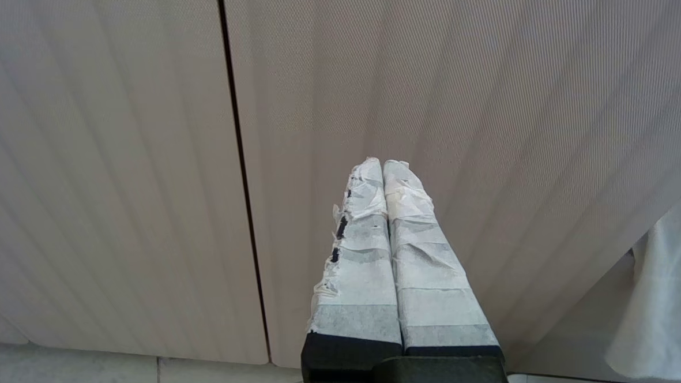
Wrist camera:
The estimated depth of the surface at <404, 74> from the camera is 26.1 cm.
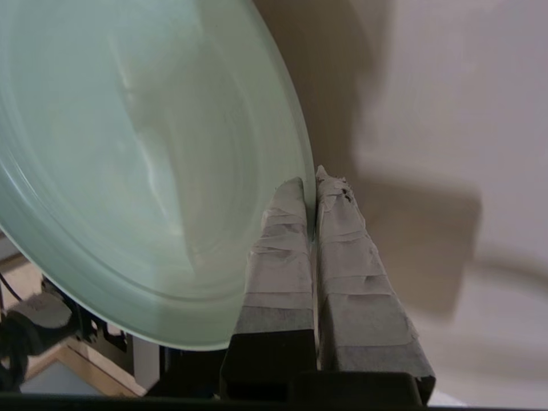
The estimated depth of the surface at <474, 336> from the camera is 18.0 cm.
